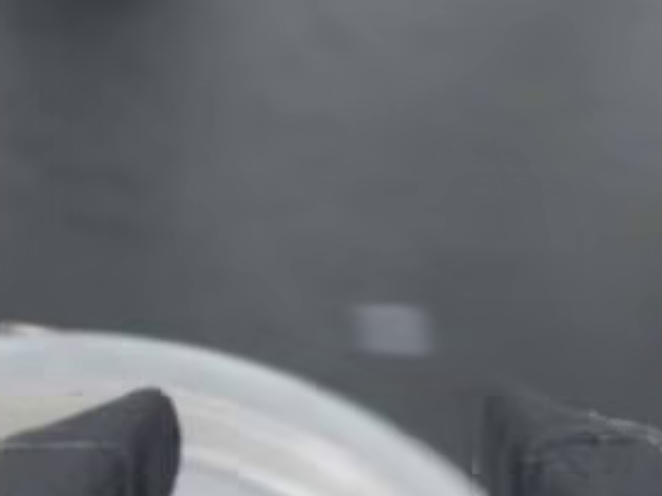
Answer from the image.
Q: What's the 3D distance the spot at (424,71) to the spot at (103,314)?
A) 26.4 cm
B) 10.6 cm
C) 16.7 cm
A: C) 16.7 cm
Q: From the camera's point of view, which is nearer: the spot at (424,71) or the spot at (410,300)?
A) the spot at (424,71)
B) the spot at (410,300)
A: B) the spot at (410,300)
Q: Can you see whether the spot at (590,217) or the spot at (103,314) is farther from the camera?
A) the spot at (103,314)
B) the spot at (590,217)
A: B) the spot at (590,217)
